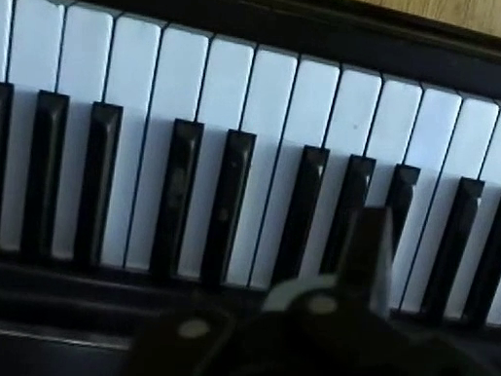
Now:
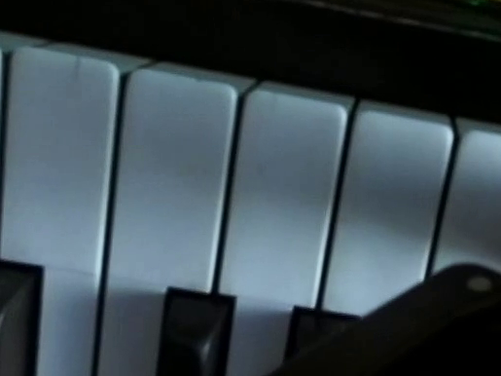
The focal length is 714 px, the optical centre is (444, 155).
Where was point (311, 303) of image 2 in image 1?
[236, 128]
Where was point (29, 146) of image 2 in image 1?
[120, 57]
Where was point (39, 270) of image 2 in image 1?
[121, 108]
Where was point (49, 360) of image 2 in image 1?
[122, 148]
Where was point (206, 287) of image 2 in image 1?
[192, 119]
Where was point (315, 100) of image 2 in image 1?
[239, 45]
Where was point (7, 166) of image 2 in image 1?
[110, 64]
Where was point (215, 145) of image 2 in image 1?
[197, 60]
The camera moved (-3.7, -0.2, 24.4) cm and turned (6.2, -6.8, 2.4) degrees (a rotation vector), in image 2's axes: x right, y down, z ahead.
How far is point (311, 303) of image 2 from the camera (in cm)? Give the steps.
In image 1: (236, 128)
Lens distortion: small
With the camera's turn undone = (236, 128) rotated by (-6.2, 6.8, -2.4) degrees = (326, 212)
Shift in y = 212 - 303 = -91 px
Pixels from centre = 212 - 155 = 57 px
Depth = (focal length · move down - pixels from centre · move ahead) / shift = (714 · (-0.2) - 57 · 24.4) / (-91) = (-142.8 - 1390.8) / (-91) = -1533.6 / (-91) = 16.9 cm
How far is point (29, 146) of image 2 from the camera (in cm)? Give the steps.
In image 1: (120, 57)
Lens distortion: small
With the camera's turn undone = (120, 57) rotated by (-6.2, 6.8, -2.4) degrees = (217, 149)
Shift in x = 217 - 29 = 188 px
Pixels from centre = 217 - 444 = -227 px
Depth = (focal length · move right - pixels from centre · move ahead) / shift = (714 · (-3.7) - (-227) · 24.4) / 188 = (-2641.8 - (-5538.8)) / 188 = 2897 / 188 = 15.4 cm
